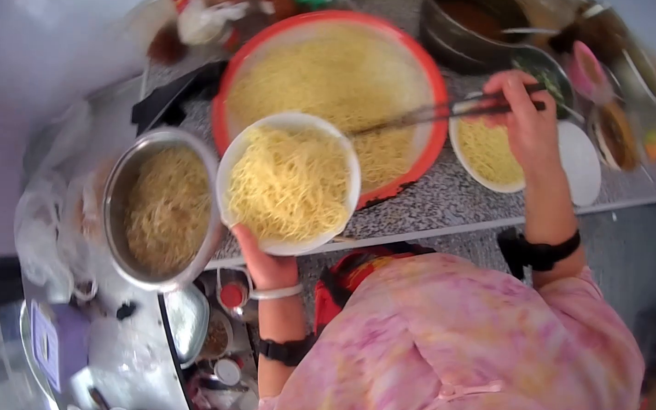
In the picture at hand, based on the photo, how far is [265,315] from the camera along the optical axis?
354 mm

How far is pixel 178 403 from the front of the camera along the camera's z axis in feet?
1.816

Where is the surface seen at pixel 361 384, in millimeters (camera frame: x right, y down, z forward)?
(29, 150, 204)

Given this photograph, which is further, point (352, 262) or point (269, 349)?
point (352, 262)

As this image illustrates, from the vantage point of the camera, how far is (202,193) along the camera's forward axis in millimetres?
453

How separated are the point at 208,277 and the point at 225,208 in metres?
0.911

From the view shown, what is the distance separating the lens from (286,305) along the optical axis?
14.12 inches

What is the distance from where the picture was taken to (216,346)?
108.3cm

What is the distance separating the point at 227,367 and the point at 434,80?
4.285 feet

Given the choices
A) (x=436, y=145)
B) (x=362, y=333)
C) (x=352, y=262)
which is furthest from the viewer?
(x=352, y=262)

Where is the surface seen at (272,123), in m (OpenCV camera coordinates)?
(-0.078, -0.118, 0.390)

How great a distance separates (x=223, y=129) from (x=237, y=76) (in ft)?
0.408

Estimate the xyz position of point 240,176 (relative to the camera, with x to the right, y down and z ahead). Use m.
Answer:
(-0.114, -0.039, 0.361)

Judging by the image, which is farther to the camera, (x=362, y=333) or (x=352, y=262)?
(x=352, y=262)

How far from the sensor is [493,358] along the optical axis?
164mm

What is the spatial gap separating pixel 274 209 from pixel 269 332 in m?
0.164

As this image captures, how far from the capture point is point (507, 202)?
19.85 inches

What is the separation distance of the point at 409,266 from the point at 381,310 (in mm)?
112

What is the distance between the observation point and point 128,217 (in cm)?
46.1

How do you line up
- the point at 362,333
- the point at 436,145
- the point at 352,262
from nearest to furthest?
the point at 362,333 < the point at 436,145 < the point at 352,262

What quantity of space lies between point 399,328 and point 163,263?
416mm

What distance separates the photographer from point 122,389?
561 mm
